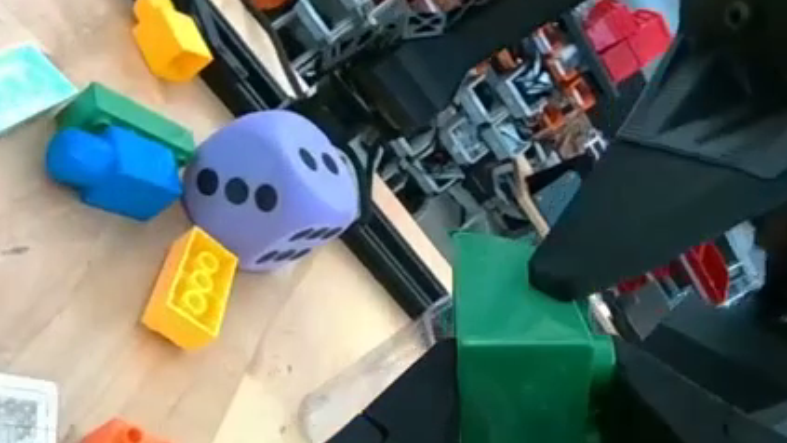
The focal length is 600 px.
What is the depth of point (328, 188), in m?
0.38
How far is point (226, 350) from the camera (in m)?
0.34
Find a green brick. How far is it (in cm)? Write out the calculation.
Location: (521, 404)
Endpoints: (457, 375), (615, 371)
Size in the image = sqrt((615 - 457)^2 + (375 - 371)^2) = 158 px
Real size: about 2.4 cm
Depth = focal length * real size / size in the image = 600 * 2.4 / 158 = 9.1 cm
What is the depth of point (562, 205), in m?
2.26
